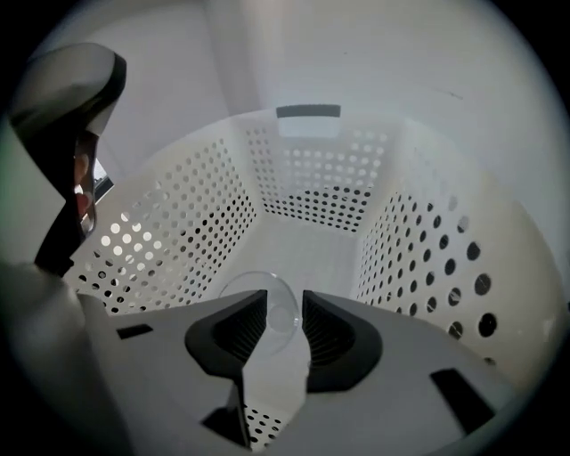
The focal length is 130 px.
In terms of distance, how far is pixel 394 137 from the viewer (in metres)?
0.109

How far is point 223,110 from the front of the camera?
0.779 metres

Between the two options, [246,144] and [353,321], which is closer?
[353,321]

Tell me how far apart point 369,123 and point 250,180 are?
20.2 cm

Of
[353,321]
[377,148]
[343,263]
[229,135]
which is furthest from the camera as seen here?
[343,263]

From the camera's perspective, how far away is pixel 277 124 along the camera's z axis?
0.150 m

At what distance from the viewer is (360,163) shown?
15.1 cm

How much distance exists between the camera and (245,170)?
0.222 meters

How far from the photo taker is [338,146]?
146mm

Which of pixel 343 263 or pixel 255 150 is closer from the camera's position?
pixel 255 150

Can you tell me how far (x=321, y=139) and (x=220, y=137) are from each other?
13.9 cm

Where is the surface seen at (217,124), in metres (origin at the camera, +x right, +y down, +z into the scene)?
(-0.094, -0.143, 0.149)

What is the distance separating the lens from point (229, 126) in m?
0.162

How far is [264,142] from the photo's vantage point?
176mm

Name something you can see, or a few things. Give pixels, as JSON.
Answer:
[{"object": "cup", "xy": [253, 286]}, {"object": "white basket", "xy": [177, 223]}]

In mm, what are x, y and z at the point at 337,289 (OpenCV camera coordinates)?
(87, 103, 202)

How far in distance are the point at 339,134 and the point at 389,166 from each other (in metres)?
0.074

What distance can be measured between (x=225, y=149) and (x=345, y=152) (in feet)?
0.554
